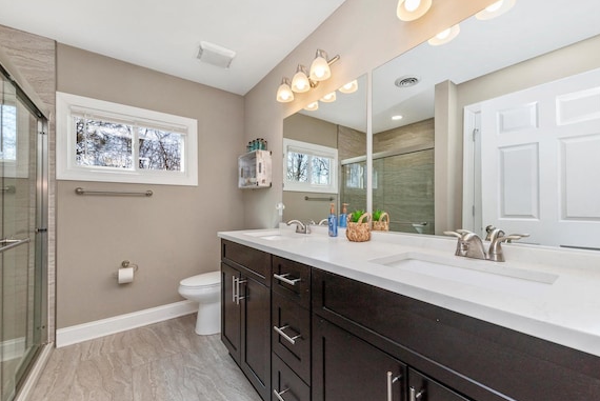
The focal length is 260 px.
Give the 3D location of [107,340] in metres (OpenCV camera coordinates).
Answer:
(-1.57, 1.15, 2.07)

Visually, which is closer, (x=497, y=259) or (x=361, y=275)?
(x=361, y=275)

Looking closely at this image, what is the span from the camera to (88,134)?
2.20 metres

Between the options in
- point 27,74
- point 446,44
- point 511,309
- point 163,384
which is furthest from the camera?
point 27,74

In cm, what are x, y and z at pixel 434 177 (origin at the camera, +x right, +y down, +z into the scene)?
(66, -11, 127)

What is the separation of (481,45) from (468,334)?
3.88 feet

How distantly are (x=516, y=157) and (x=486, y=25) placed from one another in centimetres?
58

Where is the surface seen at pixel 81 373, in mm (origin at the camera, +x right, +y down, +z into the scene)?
(-1430, 1135, 1651)

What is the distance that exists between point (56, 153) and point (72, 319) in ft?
4.37

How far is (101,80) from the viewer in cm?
224

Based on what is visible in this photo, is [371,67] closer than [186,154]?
Yes

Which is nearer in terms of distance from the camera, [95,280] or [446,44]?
[446,44]

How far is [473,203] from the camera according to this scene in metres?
1.11

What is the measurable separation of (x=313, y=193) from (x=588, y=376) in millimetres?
1716

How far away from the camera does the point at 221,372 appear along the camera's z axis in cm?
164

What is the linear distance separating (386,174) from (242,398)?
153 centimetres

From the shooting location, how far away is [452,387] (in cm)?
57

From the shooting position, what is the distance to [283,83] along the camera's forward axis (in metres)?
2.18

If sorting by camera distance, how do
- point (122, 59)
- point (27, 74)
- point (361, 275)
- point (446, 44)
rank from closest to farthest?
point (361, 275) < point (446, 44) < point (27, 74) < point (122, 59)

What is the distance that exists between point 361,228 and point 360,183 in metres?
0.34

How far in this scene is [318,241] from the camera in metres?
1.51

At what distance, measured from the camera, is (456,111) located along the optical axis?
1.20m

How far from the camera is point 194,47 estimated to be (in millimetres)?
2159
